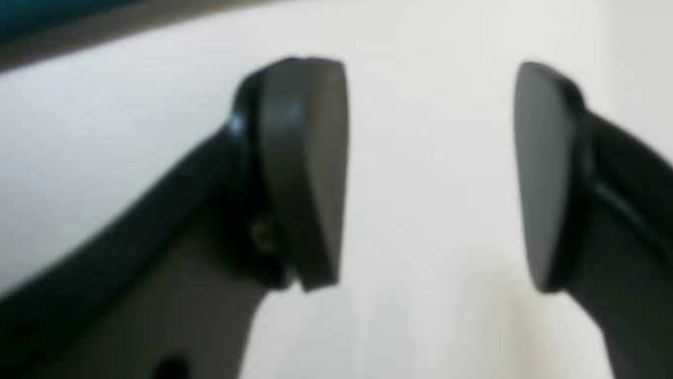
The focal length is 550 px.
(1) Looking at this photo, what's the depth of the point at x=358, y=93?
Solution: 7.5in
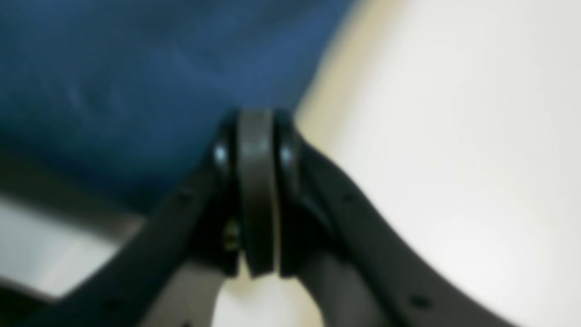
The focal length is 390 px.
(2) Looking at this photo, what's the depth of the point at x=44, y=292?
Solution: 6.3in
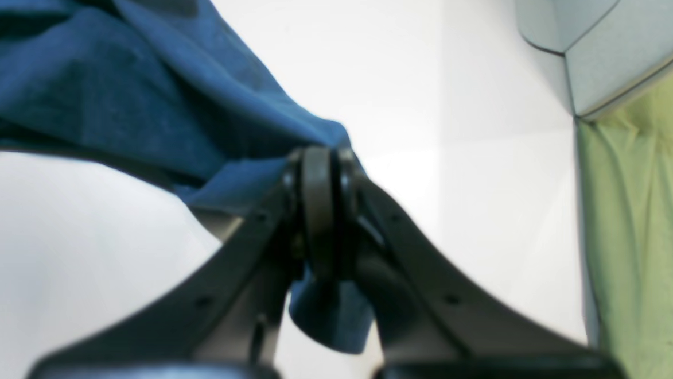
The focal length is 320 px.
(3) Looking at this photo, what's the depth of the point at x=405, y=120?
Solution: 12.3in
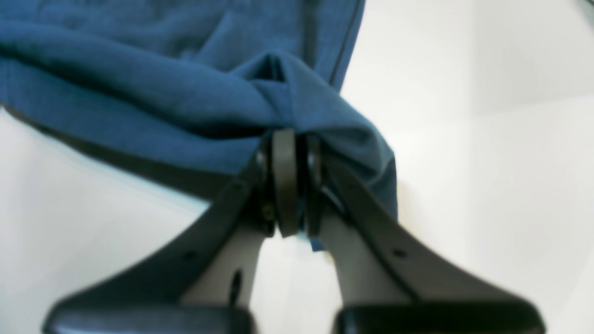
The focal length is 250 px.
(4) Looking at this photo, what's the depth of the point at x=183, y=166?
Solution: 6.3in
